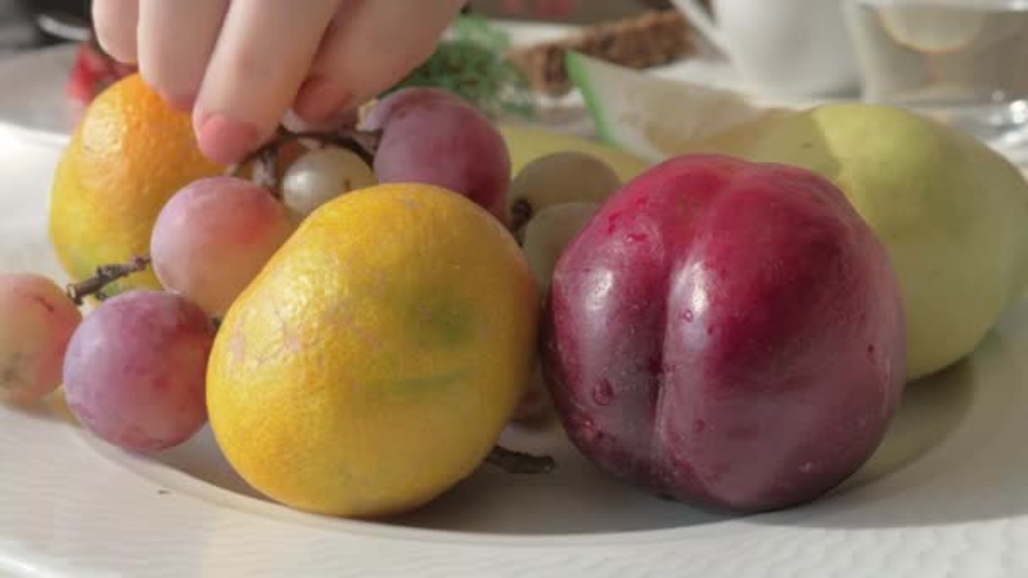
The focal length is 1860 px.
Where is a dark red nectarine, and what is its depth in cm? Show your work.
Position in the image: (726, 335)
Edge pixels: (557, 274), (898, 396)
Size in pixels = sqrt((898 - 557)**2 + (396 - 274)**2) = 362 px
Physical size ~ 6.0 cm
Depth = focal length * physical size / size in pixels = 1860 * 6.0 / 362 = 30.8 cm
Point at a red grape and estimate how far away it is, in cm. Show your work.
Position in the image: (141, 370)
Edge pixels: (120, 447), (161, 291)
Size in pixels = sqrt((161 - 120)**2 + (447 - 291)**2) = 161 px
Physical size ~ 2.9 cm
Depth = focal length * physical size / size in pixels = 1860 * 2.9 / 161 = 33.5 cm
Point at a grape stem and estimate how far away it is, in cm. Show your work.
Position in the image: (322, 139)
Edge pixels: (225, 171), (381, 134)
Size in pixels = sqrt((381 - 225)**2 + (171 - 134)**2) = 160 px
Physical size ~ 3.2 cm
Depth = focal length * physical size / size in pixels = 1860 * 3.2 / 160 = 37.2 cm
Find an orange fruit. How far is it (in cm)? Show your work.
Position in the image: (374, 354)
Edge pixels: (252, 485), (496, 222)
Size in pixels = sqrt((496 - 252)**2 + (485 - 222)**2) = 359 px
Physical size ~ 6.0 cm
Depth = focal length * physical size / size in pixels = 1860 * 6.0 / 359 = 31.1 cm
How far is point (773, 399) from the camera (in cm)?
30.2
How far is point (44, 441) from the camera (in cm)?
34.9
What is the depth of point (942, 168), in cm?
38.2
